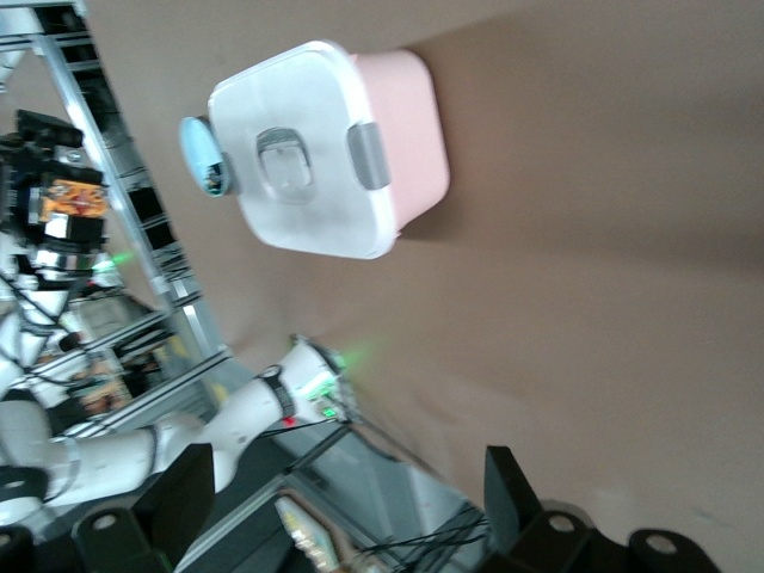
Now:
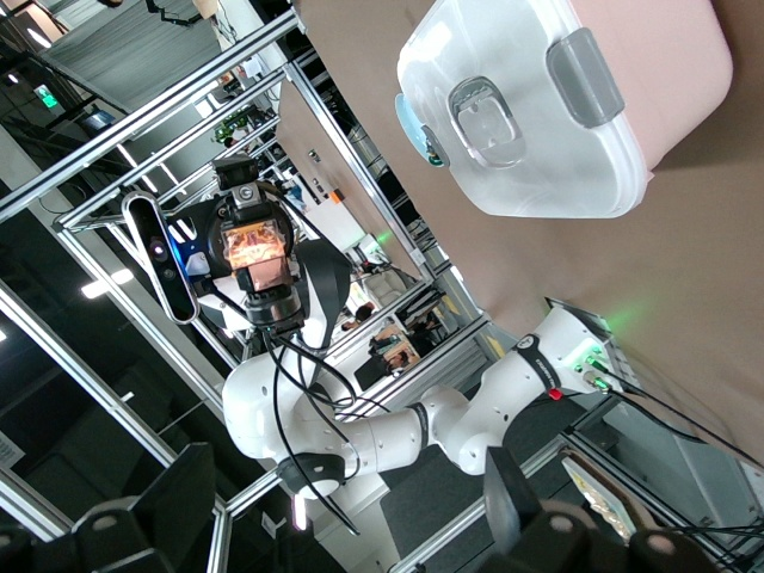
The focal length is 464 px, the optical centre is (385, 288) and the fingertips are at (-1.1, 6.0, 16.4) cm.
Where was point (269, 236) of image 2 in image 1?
[96, 199]
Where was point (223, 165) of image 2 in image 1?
[54, 123]
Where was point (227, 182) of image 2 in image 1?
[51, 138]
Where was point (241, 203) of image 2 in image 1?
[68, 162]
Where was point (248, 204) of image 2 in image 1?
[77, 166]
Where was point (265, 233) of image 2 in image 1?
[95, 195]
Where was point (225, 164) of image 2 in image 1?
[55, 123]
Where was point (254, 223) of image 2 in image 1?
[88, 184]
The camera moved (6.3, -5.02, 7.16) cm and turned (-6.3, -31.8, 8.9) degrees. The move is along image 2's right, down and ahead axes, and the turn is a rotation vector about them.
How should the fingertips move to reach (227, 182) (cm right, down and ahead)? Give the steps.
In image 1: (51, 138)
Lens distortion: small
Without the rotation = (51, 138) rotated by (6.3, 31.8, -8.9) degrees = (329, 142)
Parallax in x = 329 - 227 = 102 px
Pixels from centre = 329 - 385 = -56 px
Depth = (focal length * move right - pixels from centre * move ahead) / parallax = (464 * 6.3 - (-56) * 7.16) / 102 = (2923.2 - (-400.96)) / 102 = 3324.16 / 102 = 32.6 cm
Right of the camera = (x - centre x) * depth / focal length = (227 - 385) * 32.6 / 464 = -11.1 cm
Down from the camera = (y - centre y) * depth / focal length = (182 - 288) * 32.6 / 464 = -7.4 cm
From the fingertips = (right, down, depth) - fingertips = (-11.1, -7.4, 32.6) - (-1.1, 6.0, 16.4) = (-10.0, -13.4, 16.2) cm
If I closed now, would that point be between the fingertips? no
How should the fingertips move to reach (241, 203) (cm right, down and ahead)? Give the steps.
In image 1: (68, 162)
Lens distortion: small
Without the rotation = (68, 162) rotated by (6.3, 31.8, -8.9) degrees = (344, 158)
Parallax in x = 344 - 241 = 103 px
Pixels from centre = 344 - 385 = -41 px
Depth = (focal length * move right - pixels from centre * move ahead) / parallax = (464 * 6.3 - (-41) * 7.16) / 103 = (2923.2 - (-293.56)) / 103 = 3216.76 / 103 = 31.2 cm
Right of the camera = (x - centre x) * depth / focal length = (241 - 385) * 31.2 / 464 = -9.7 cm
Down from the camera = (y - centre y) * depth / focal length = (203 - 288) * 31.2 / 464 = -5.7 cm
From the fingertips = (right, down, depth) - fingertips = (-9.7, -5.7, 31.2) - (-1.1, 6.0, 16.4) = (-8.6, -11.7, 14.8) cm
If I closed now, would that point be between the fingertips? no
